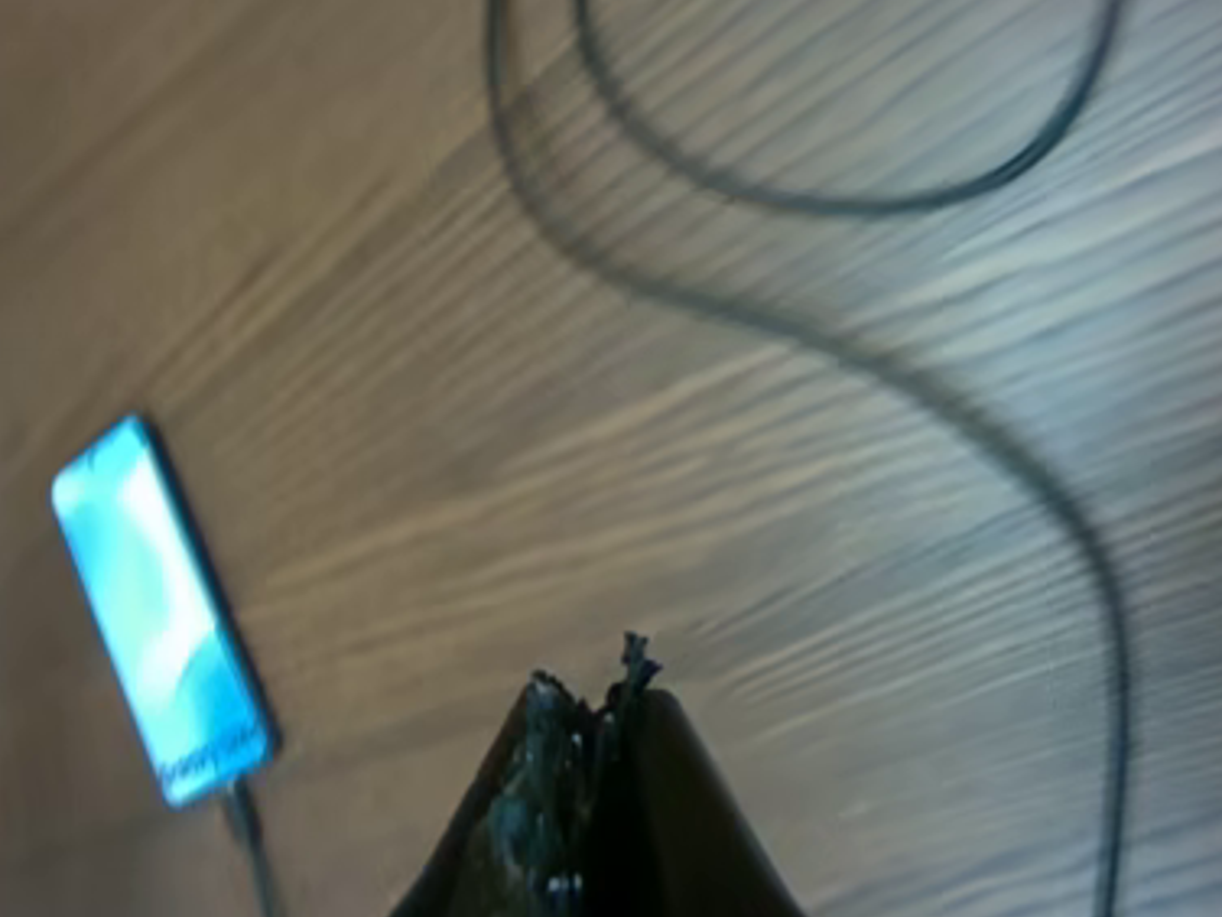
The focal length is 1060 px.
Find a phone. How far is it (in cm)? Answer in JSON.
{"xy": [199, 713], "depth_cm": 44.4}
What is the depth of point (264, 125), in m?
0.42
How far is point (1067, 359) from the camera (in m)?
0.29
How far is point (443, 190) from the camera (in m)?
0.38
